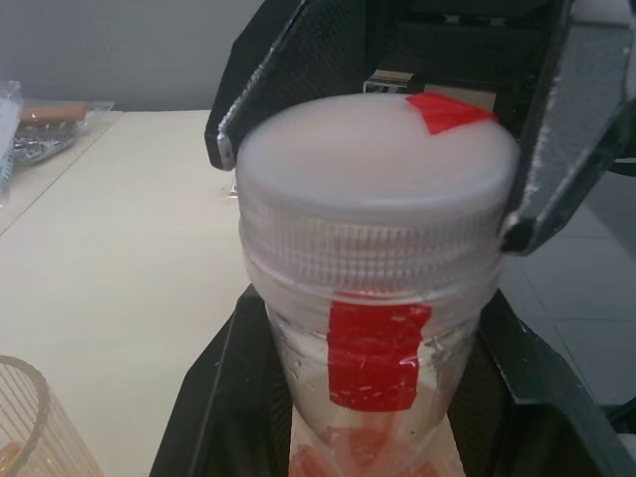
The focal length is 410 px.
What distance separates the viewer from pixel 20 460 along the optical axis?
0.12 meters

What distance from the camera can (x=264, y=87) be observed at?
2.41 inches

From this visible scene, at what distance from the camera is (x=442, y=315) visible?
5.3cm

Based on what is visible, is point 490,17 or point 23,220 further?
point 23,220

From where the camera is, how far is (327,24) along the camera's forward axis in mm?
71

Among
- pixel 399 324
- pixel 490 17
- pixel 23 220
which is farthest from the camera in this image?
pixel 23 220

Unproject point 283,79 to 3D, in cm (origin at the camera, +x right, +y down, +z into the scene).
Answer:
(-0.5, -2.5, 6.4)

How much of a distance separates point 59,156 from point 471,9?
20.74 inches

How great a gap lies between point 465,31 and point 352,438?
3.45 inches

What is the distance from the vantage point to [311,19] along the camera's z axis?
0.07 m

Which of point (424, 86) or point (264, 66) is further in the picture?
point (424, 86)

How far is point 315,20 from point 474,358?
6.0cm

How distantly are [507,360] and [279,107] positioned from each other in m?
0.05

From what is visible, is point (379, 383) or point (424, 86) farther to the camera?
point (424, 86)

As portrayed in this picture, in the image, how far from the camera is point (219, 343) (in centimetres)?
6.4

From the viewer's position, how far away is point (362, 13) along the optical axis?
0.09 metres

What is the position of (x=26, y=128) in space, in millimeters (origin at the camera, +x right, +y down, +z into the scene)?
(-358, -135, 499)

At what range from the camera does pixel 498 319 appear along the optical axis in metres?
0.06

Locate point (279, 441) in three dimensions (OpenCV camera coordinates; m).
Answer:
(-0.006, 0.031, 0.061)

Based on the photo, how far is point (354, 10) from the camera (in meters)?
0.08

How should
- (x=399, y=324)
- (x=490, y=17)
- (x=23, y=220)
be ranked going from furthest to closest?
(x=23, y=220) → (x=490, y=17) → (x=399, y=324)

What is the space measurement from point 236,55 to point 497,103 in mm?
66
